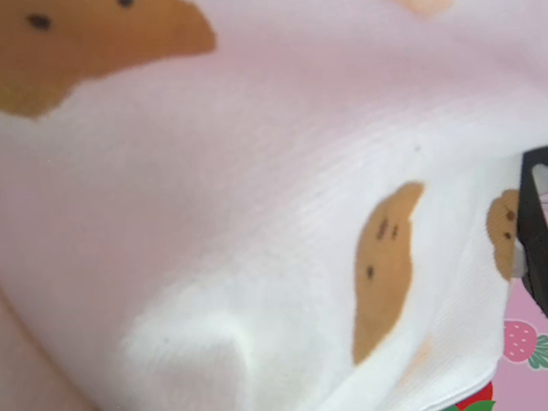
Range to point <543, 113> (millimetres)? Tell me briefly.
From the viewpoint of this photo, point <543, 113> is 163 millimetres away.
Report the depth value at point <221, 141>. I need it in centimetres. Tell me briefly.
Along the camera's viewing axis, point <221, 141> is 7.7 centimetres out.
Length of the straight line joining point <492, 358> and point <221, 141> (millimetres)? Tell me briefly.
Point <492, 358> and point <221, 141> are 155 millimetres apart.
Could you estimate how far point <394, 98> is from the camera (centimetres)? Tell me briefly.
Looking through the camera, point <394, 98> is about 10.3 centimetres away.
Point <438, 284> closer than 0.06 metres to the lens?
No.
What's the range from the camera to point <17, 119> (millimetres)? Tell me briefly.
Seen from the camera, point <17, 119> lies at a depth of 70 millimetres.
